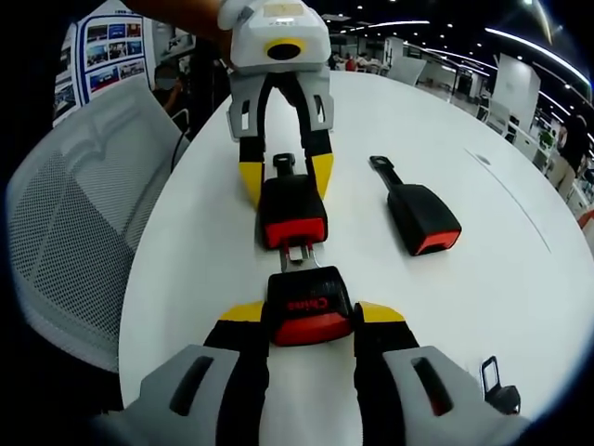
Q: If I'm looking through this camera, how far away is the spot at pixel (400, 217)?
A: It's about 16.1 centimeters away.
Q: Could you estimate how far the spot at pixel (242, 194) is from the camera?
A: I'd say 20.8 centimeters.
Q: Could you estimate how far the spot at pixel (159, 314) is from the camera?
A: The camera is 11.2 centimeters from the spot at pixel (159, 314).
Q: Is the spot at pixel (322, 235) nearer than 30 centimeters to the camera or not?
A: Yes
Q: depth from camera for the spot at pixel (241, 197)
A: 20.5 centimeters from the camera.
Q: Guess how far the spot at pixel (302, 374) is from the lens.
A: It's about 9.2 centimeters away.
Q: the depth at the spot at pixel (347, 104)?
A: It's roughly 46.9 centimeters from the lens.
